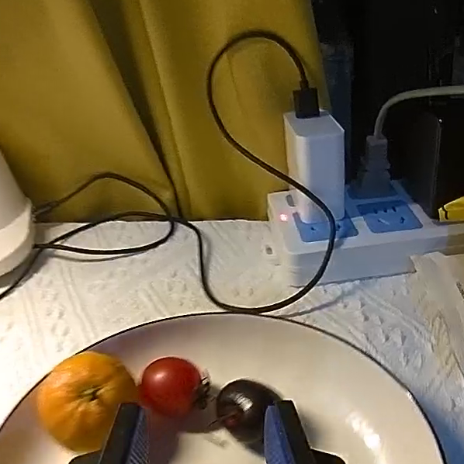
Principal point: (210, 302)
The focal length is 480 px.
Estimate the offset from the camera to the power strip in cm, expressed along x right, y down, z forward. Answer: (10.3, -3.4, 26.5)
